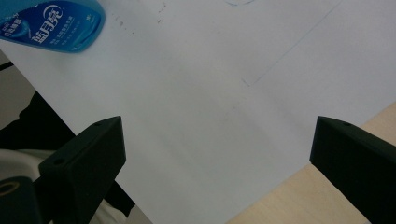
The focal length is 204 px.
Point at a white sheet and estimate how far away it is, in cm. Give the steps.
Pixel: (210, 93)
Edges: (56, 112), (378, 112)
Size in pixels = 378 − 56 = 322 px
True size ≈ 52.1 cm
Distance from the camera = focal length × true size / size in pixels = 204 × 52.1 / 322 = 33.0 cm
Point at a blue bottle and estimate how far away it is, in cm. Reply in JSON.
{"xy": [56, 25], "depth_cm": 26.1}
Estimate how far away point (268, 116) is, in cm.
30.4
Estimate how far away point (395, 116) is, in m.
0.280
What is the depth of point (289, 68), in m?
0.290
